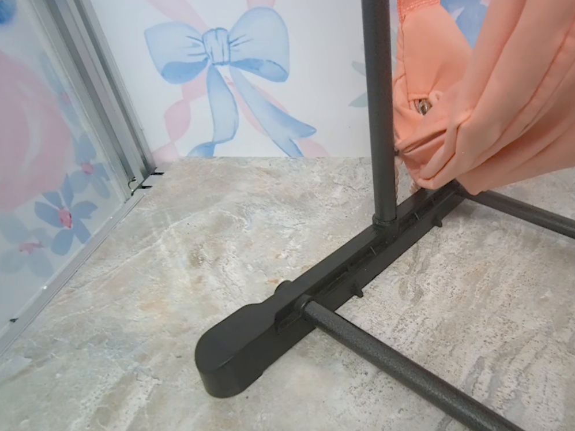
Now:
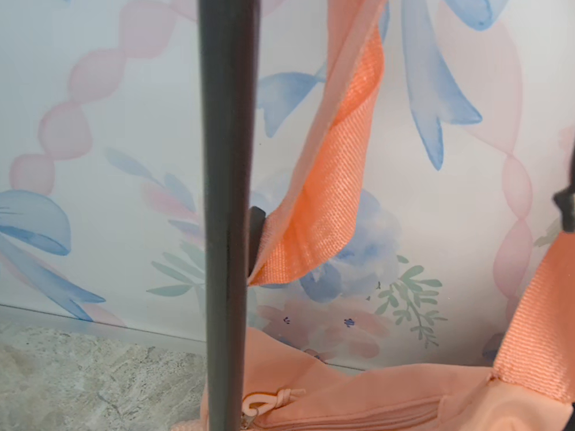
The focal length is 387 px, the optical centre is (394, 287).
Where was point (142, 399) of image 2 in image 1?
[368, 181]
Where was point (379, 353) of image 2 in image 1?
hidden
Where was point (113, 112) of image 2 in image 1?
out of view
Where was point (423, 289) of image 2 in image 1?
out of view
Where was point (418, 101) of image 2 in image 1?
out of view
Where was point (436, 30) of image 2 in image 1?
out of view
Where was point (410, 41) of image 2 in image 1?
out of view
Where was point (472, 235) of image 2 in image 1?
out of view
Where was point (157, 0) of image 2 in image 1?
out of view
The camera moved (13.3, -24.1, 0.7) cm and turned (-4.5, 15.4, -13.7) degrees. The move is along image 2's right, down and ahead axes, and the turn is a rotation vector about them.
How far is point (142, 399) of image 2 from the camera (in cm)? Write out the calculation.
Same point in image 1: (368, 181)
Lens distortion: small, but non-square pixels can throw off triangulation
Depth by eye: about 35.6 cm
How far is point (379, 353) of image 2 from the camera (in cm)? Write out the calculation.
Same point in image 1: hidden, so can't triangulate
Depth by eye: about 46.8 cm
